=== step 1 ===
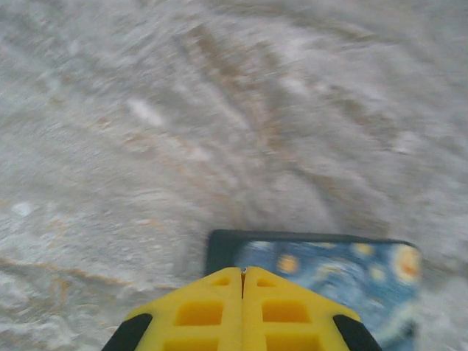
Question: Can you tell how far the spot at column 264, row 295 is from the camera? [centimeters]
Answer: About 7.2 centimeters.

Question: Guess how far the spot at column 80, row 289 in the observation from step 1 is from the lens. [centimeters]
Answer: About 21.4 centimeters.

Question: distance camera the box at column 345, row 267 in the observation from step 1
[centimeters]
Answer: About 21.9 centimeters.

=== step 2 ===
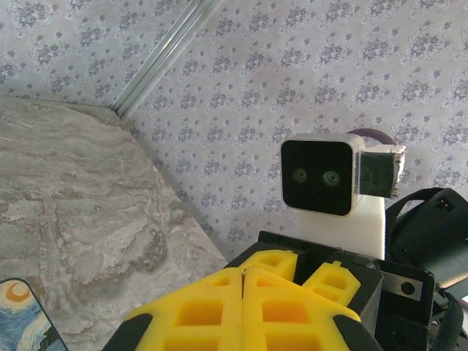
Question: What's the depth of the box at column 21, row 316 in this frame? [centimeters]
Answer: About 28.0 centimeters.

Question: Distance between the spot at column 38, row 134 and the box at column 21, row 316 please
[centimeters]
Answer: About 36.7 centimeters.

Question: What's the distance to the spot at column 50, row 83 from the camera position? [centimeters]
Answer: About 60.3 centimeters.

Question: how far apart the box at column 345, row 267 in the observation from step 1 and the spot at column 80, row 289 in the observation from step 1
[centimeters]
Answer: About 20.0 centimeters.

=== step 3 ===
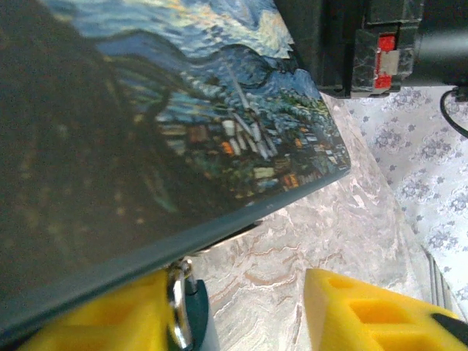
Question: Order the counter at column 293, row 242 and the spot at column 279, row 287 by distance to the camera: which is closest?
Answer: The spot at column 279, row 287.

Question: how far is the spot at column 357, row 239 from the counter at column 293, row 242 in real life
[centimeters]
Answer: About 13.5 centimeters.

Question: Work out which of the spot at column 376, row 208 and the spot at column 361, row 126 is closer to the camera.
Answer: The spot at column 376, row 208.

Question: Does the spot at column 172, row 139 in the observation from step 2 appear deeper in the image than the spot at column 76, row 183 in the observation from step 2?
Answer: Yes.

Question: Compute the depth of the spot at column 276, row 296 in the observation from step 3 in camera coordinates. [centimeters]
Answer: About 16.7 centimeters.

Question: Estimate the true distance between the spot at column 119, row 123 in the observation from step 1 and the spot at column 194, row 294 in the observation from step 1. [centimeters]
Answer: About 19.3 centimeters.

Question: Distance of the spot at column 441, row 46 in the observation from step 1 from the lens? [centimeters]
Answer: About 40.0 centimeters.

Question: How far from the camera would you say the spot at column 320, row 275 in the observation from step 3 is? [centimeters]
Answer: About 8.2 centimeters.

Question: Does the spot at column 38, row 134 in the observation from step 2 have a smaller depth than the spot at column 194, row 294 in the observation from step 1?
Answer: No.

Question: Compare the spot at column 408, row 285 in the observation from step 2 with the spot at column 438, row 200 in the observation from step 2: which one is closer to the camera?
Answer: The spot at column 408, row 285 in the observation from step 2.

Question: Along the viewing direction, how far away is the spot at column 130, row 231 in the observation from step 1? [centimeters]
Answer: About 23.0 centimeters.

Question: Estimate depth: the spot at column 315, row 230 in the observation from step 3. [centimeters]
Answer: About 24.0 centimeters.

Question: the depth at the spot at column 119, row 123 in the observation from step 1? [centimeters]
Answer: About 23.2 centimeters.

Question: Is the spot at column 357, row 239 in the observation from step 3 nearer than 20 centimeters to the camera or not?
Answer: No.

